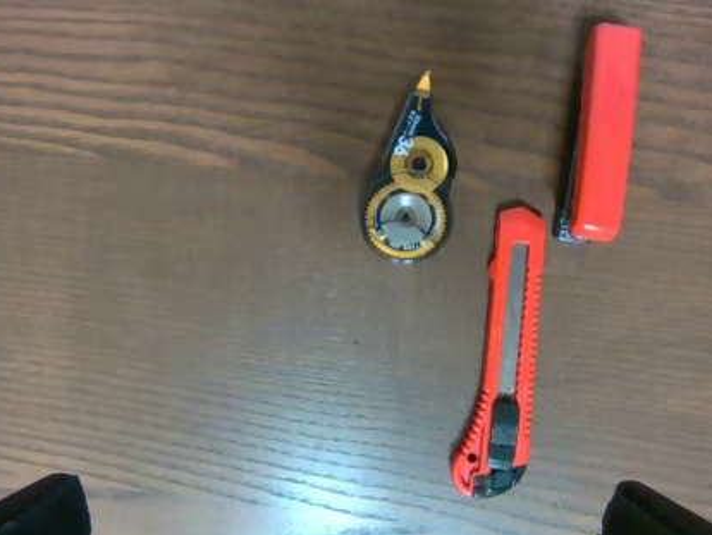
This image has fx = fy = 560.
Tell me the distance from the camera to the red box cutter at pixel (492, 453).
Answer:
Around 28.2cm
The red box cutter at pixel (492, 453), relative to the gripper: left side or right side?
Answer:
Right
